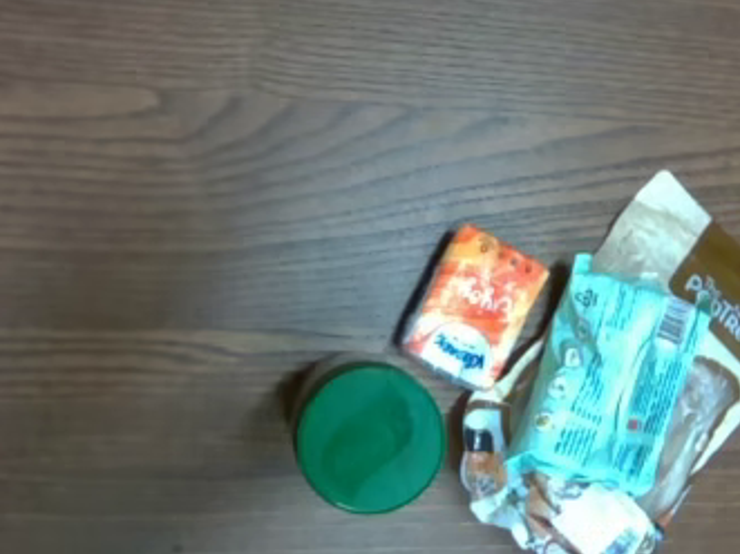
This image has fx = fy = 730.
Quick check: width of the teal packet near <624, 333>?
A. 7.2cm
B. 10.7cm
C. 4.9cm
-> A.
